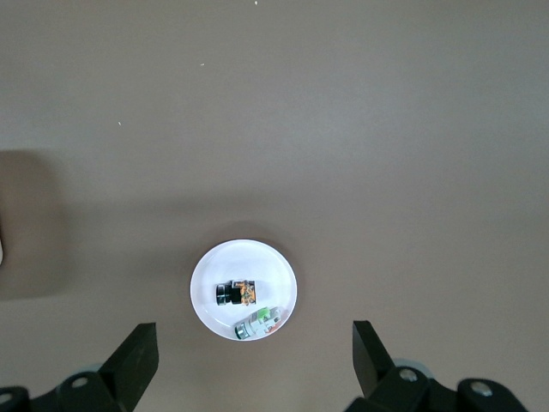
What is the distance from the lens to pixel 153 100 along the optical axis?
1.772ft

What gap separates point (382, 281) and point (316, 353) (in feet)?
0.593

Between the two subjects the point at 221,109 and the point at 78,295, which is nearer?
the point at 221,109

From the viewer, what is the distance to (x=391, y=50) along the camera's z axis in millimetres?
535

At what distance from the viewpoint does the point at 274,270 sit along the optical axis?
582mm

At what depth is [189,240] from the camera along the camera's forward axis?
1.891 feet

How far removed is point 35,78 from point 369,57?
541 millimetres

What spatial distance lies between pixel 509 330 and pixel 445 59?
1.641 feet

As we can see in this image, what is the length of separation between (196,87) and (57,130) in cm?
24.3

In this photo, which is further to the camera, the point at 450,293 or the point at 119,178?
the point at 450,293

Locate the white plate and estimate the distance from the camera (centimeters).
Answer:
(214, 272), 58.1 centimeters

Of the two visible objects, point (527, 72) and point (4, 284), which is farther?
point (4, 284)

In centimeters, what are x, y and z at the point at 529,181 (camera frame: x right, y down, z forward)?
(44.0, -4.5, 57.1)

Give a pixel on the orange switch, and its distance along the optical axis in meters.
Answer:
(236, 294), 0.561 meters

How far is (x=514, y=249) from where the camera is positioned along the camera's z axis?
0.588 m

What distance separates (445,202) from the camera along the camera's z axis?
1.884ft

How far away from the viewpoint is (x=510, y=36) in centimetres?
53.5

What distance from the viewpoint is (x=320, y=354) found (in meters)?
0.612

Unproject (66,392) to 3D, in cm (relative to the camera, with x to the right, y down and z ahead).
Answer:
(-6.3, 5.6, 9.9)
